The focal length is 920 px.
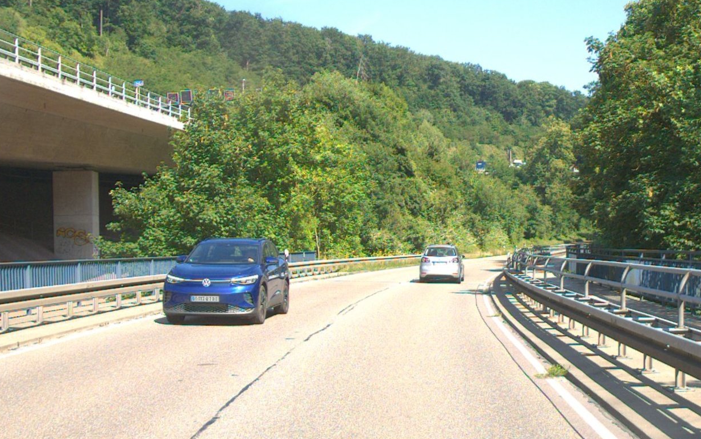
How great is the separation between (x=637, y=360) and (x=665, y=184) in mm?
14700

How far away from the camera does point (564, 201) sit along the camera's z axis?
2754 cm

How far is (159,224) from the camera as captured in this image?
3628cm

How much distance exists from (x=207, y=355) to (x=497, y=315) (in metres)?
8.56

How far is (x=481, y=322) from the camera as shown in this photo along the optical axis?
58.1ft

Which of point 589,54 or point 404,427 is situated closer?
point 404,427

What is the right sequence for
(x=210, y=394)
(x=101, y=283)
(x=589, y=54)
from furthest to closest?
(x=589, y=54) → (x=101, y=283) → (x=210, y=394)

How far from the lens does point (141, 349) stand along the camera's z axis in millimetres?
12939

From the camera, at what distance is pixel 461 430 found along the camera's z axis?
7.52 metres

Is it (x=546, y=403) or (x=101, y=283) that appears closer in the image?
(x=546, y=403)

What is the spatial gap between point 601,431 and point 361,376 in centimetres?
373

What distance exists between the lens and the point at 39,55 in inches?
1617

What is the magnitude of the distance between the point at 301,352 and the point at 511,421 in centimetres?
519

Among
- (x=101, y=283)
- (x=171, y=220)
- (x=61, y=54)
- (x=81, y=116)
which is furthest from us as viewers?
(x=81, y=116)

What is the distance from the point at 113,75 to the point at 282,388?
43841 millimetres

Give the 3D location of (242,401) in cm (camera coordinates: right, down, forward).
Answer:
(-104, 168, 894)

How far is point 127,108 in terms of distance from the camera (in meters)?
52.7

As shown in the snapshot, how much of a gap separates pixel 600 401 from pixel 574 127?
17.2 m

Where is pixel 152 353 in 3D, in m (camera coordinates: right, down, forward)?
(-2.69, 1.74, 12.68)

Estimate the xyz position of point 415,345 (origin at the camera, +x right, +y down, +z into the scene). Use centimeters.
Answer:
(99, 181, 1380)

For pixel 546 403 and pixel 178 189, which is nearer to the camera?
pixel 546 403

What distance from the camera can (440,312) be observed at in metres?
20.0

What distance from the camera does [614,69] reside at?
26495 millimetres
